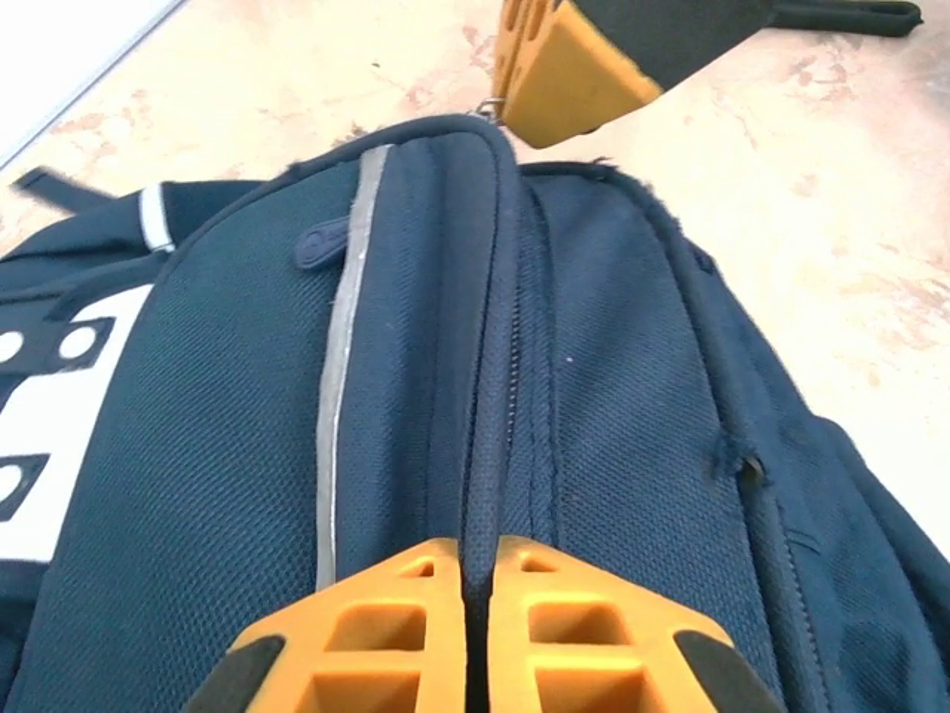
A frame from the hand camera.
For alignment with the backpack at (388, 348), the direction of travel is left.
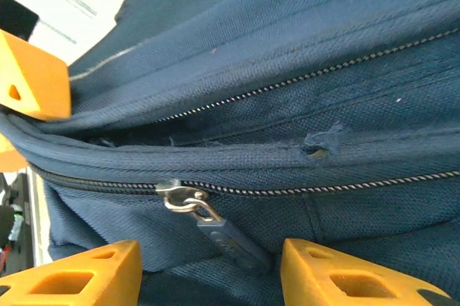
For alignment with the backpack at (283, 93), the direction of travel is right.
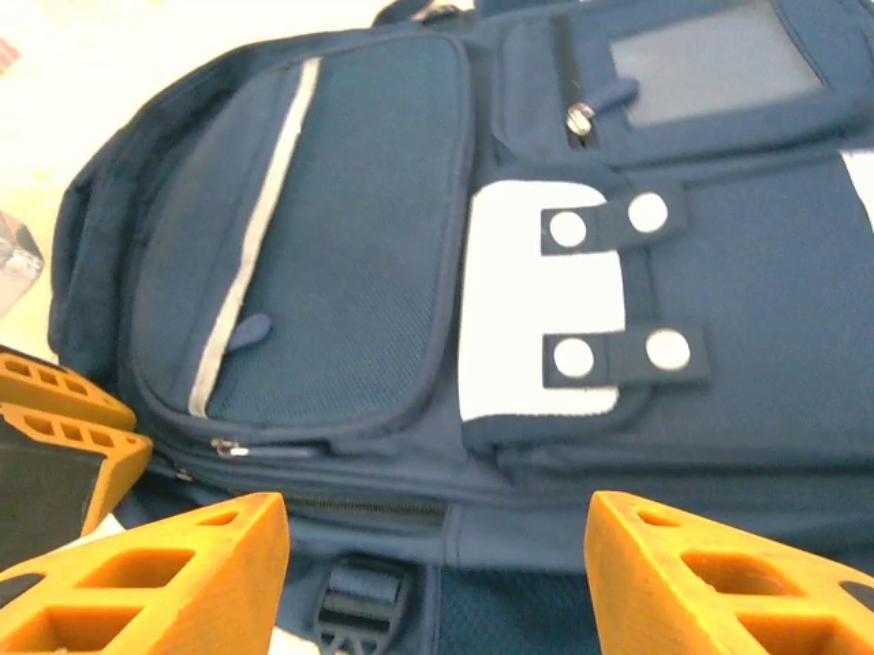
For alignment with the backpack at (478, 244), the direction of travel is right.
